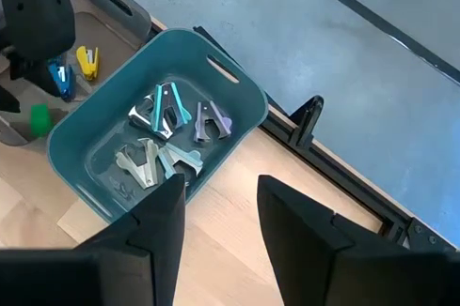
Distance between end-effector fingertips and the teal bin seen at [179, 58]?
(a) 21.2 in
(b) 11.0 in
(b) 11.0 in
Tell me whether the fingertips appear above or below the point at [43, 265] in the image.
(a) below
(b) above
(b) above
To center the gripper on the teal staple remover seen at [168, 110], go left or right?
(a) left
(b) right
(a) left
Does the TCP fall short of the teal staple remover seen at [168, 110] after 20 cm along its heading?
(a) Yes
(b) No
(a) Yes
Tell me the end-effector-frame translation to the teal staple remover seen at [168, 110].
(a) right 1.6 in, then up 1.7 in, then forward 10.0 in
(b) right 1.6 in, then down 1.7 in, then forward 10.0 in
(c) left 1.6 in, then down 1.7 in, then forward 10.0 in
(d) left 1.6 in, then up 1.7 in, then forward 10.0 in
(c) left 1.6 in, then down 1.7 in, then forward 10.0 in
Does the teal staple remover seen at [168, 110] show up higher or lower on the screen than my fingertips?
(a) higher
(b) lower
(a) higher
